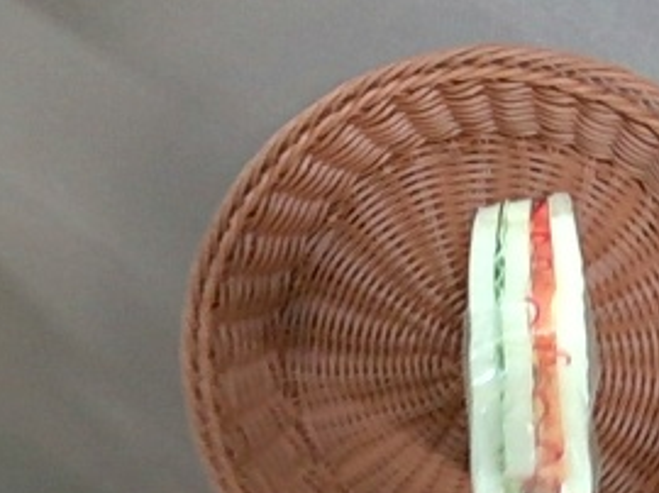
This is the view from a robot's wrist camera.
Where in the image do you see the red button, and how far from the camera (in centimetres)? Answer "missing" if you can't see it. missing
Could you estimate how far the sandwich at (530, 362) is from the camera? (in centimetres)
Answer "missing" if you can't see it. 38.1 cm
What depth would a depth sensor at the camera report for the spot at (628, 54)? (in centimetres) 44.9 cm
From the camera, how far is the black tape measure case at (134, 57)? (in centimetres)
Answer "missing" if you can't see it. missing
